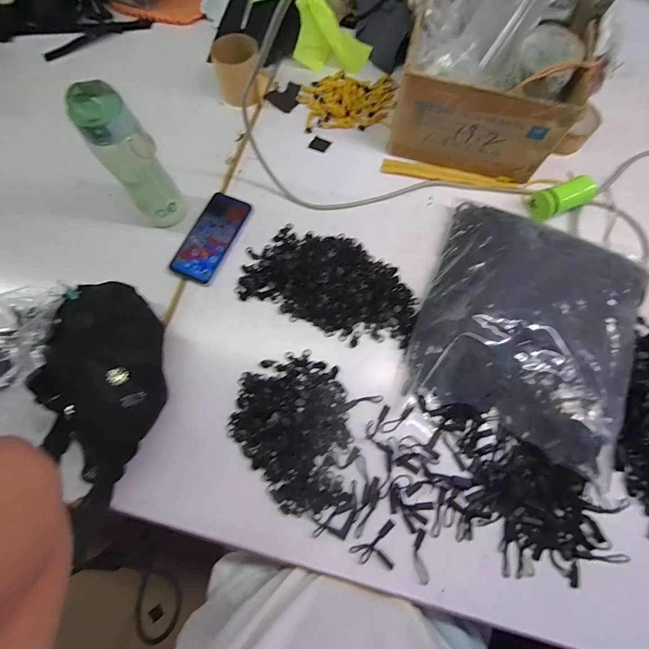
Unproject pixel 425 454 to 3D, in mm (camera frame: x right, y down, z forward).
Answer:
(135, 174, 453)

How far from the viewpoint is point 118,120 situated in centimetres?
41.3

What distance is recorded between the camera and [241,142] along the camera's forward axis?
62.8 centimetres

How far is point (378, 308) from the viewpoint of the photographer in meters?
0.512

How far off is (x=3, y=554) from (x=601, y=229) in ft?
2.589

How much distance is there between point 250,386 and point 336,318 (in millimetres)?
159

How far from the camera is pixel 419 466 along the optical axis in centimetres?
44.8

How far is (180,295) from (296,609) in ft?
1.405

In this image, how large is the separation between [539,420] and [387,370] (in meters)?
0.207

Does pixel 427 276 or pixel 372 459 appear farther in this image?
pixel 427 276

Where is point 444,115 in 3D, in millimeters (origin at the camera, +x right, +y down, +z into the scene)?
(186, -322, 524)

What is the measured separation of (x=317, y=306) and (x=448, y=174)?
1.166ft

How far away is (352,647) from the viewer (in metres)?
0.319

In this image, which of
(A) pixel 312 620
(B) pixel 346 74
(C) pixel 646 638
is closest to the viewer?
(A) pixel 312 620

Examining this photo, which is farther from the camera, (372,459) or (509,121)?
(509,121)

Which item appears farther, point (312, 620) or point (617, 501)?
point (617, 501)

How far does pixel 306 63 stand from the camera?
676 mm

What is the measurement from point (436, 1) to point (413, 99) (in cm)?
16.5

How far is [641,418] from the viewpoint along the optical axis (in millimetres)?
448

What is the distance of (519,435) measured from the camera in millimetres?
462

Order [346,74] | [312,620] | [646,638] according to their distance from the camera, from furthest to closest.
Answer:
[346,74], [646,638], [312,620]

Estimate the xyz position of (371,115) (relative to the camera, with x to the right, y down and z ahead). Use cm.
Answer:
(9.0, -40.0, 64.9)

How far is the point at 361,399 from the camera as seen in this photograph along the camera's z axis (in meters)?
0.480
